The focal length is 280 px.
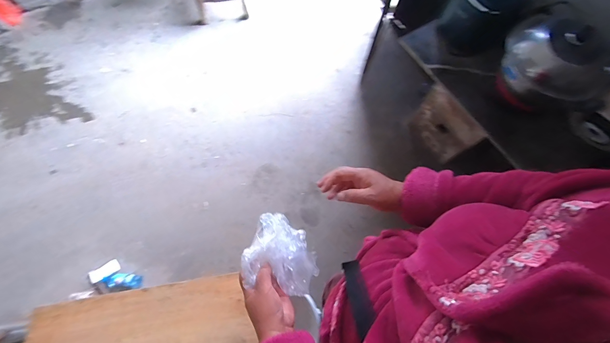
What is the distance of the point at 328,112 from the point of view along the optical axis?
1583 millimetres

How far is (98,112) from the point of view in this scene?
5.257ft

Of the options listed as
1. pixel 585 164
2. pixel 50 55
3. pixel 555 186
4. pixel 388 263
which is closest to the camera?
pixel 555 186

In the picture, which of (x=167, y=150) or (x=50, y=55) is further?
(x=50, y=55)

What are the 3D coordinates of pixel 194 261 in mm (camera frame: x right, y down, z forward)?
(-530, 433, 1351)

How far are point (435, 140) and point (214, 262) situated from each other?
4.113ft

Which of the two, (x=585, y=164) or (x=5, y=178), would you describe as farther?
(x=5, y=178)

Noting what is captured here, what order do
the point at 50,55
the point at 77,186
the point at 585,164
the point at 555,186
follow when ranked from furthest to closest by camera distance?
the point at 50,55 → the point at 77,186 → the point at 585,164 → the point at 555,186

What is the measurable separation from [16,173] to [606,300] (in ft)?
7.047

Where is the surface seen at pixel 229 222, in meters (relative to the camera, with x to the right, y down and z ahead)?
(-0.376, 0.254, 1.402)

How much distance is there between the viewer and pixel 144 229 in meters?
1.386

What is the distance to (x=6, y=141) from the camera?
153.7 cm

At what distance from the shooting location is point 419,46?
1.060 m

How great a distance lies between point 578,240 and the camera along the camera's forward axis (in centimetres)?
22.1

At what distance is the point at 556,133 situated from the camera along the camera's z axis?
3.107ft

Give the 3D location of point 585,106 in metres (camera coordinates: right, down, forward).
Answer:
(0.808, -0.186, 0.812)

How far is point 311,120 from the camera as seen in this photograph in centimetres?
156.7

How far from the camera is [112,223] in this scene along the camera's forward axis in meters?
1.381

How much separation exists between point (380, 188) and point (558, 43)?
0.729 meters

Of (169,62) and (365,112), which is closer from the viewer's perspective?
(365,112)

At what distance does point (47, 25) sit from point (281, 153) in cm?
173.4

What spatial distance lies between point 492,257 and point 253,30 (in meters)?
1.927

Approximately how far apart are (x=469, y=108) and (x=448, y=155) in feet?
1.517
